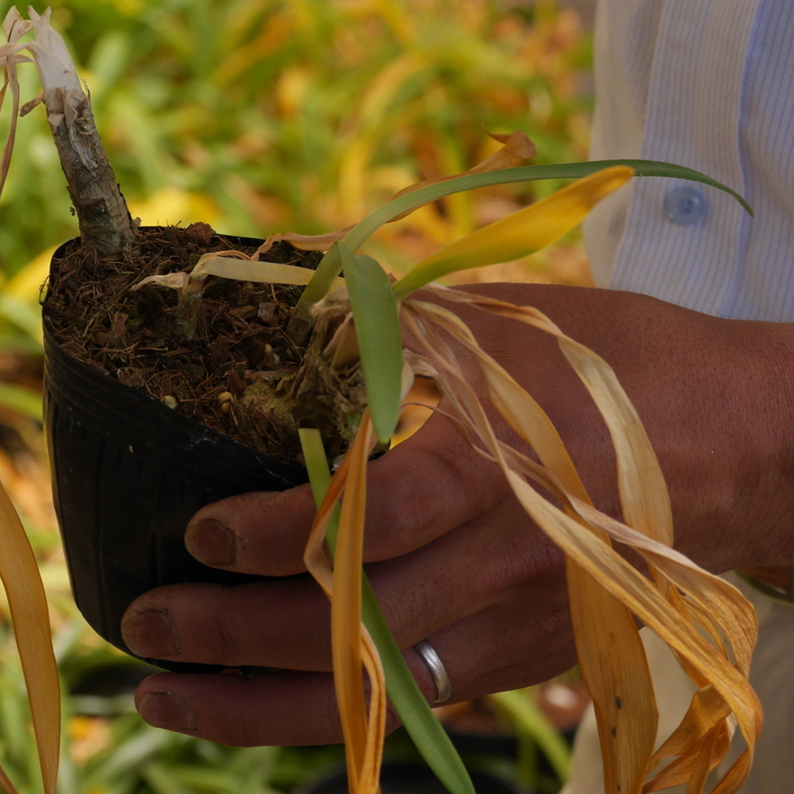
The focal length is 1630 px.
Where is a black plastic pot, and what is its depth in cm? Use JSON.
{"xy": [136, 487], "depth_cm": 39.3}
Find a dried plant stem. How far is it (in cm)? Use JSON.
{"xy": [79, 144], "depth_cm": 39.3}
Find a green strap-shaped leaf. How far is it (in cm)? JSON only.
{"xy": [474, 183], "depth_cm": 37.3}
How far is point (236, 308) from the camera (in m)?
0.406
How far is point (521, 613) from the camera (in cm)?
41.0
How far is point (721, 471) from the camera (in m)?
0.409
